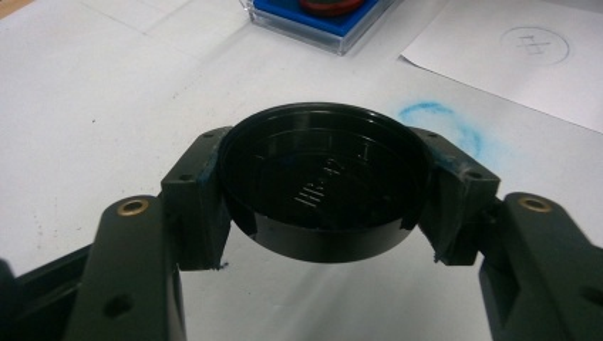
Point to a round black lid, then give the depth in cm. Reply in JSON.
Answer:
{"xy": [326, 164], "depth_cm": 10.7}

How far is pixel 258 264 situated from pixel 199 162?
75mm

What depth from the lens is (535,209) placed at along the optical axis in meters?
0.07

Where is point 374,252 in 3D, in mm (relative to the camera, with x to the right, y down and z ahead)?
(19, 21, 78)

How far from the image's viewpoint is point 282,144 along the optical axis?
112 millimetres

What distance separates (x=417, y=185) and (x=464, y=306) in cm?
6.9

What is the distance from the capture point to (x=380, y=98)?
189 mm

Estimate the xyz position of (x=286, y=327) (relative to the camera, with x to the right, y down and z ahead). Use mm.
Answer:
(-6, 65, 127)

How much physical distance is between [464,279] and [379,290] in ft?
0.12

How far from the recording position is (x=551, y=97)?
17.6 centimetres

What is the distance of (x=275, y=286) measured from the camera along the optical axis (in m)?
0.14

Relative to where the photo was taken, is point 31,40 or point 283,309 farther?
point 31,40

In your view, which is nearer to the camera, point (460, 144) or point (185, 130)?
point (460, 144)

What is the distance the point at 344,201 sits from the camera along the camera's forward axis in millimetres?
97

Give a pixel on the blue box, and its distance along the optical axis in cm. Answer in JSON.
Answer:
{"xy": [323, 22], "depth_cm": 20.9}

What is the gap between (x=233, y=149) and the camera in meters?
0.10

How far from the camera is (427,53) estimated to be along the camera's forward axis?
20.6cm

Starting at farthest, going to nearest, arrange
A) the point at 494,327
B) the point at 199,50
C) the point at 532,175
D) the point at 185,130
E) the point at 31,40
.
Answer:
1. the point at 31,40
2. the point at 199,50
3. the point at 185,130
4. the point at 532,175
5. the point at 494,327

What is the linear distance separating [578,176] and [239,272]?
0.17 m
